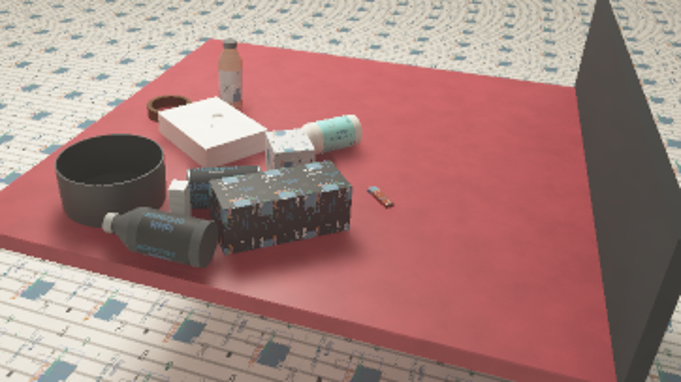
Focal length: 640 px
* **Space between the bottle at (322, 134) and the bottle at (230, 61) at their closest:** 0.220m
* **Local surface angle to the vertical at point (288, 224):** 0°
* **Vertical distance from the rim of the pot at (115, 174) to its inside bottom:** 0.075m
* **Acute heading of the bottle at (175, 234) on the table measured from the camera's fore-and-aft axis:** 78°
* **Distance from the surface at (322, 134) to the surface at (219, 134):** 0.192m
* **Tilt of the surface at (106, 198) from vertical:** 1°
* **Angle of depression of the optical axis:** 32°
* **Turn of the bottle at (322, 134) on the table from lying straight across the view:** 31°
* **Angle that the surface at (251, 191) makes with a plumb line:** 90°
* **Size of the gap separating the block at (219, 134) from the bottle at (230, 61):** 0.040m
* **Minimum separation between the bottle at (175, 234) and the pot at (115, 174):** 0.019m
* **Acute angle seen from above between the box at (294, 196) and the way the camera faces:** 64°
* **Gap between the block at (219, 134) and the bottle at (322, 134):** 0.038m
